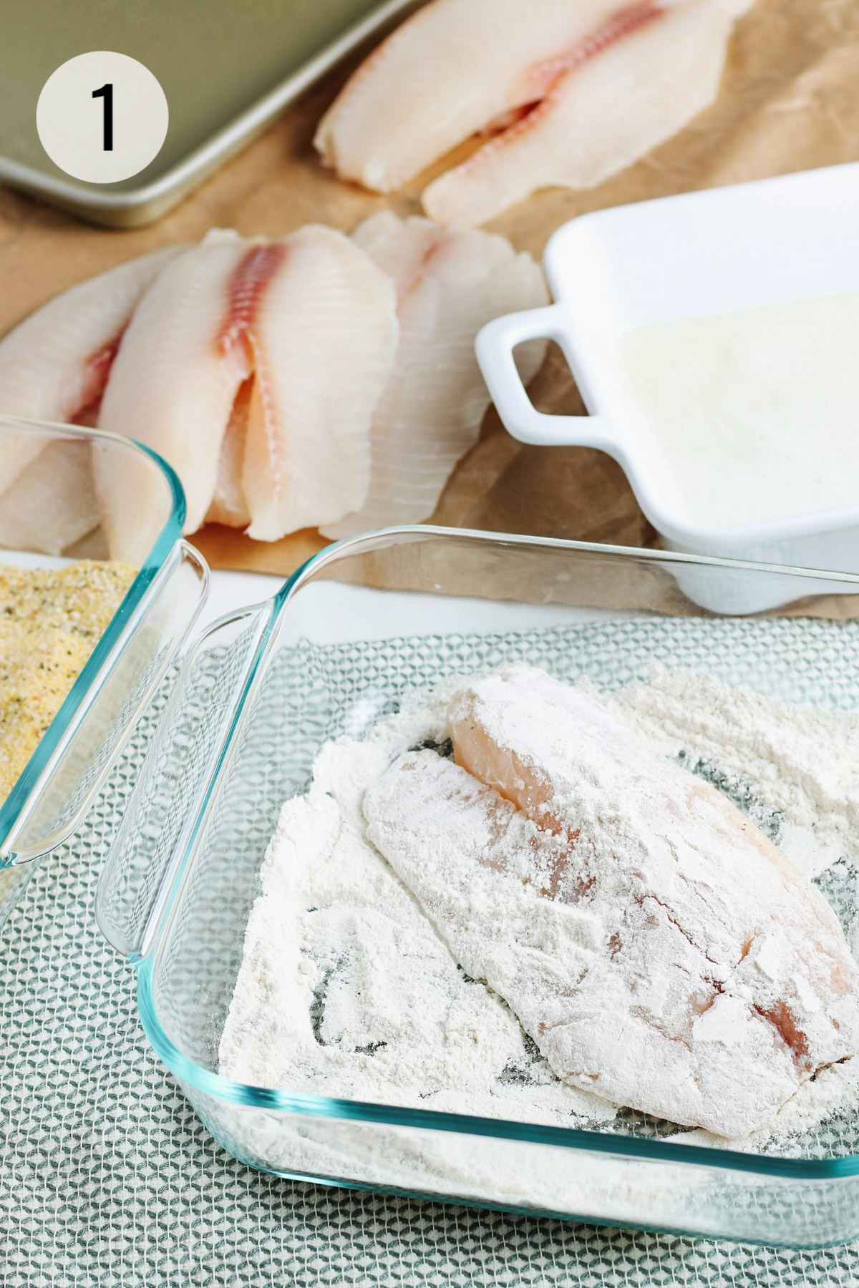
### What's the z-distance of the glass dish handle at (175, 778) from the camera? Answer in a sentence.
The glass dish handle at (175, 778) sits 53.8 centimetres from the camera.

